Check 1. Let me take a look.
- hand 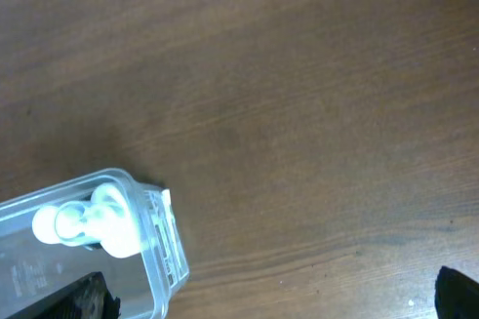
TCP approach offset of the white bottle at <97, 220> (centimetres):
13.6
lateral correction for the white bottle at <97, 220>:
left
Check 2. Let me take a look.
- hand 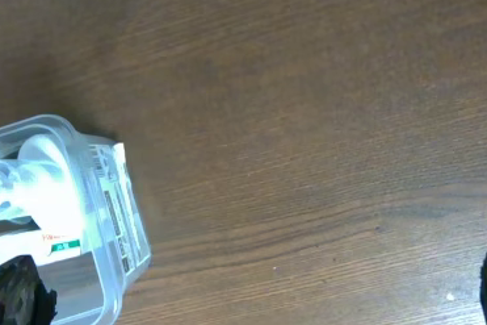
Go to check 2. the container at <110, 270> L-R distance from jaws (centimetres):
8.1 left
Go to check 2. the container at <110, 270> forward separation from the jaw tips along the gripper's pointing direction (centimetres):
12.3
